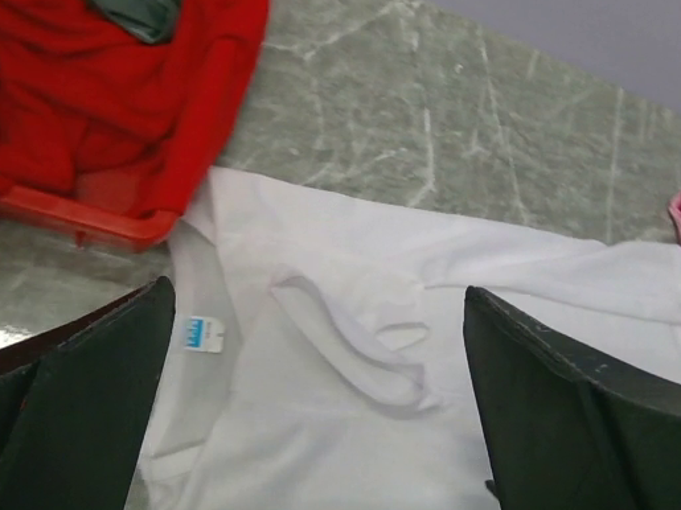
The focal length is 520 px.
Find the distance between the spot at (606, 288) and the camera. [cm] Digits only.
57.2

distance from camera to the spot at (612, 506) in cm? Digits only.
7.0

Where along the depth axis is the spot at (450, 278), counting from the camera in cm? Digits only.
48.9

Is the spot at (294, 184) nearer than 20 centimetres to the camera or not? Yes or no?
No

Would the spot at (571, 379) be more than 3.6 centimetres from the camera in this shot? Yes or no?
Yes

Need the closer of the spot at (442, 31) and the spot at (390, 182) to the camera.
spot at (390, 182)

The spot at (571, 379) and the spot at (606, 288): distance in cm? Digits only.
55.2

